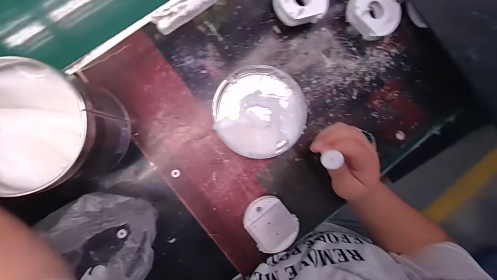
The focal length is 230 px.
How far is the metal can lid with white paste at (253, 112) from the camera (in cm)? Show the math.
Endpoints: (211, 111), (307, 111)
Physical span ≈ 13.4 cm
Span in the image = 307 - 211 = 96 px
Depth = focal length · physical span / span in the image = 230 · 13.4 / 96 = 32.1 cm
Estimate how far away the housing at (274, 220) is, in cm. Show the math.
Endpoints: (255, 199), (287, 248)
Physical span ≈ 7.9 cm
Span in the image = √((287 - 255)² + (248 - 199)²) = 59 px
Depth = focal length · physical span / span in the image = 230 · 7.9 / 59 = 30.8 cm
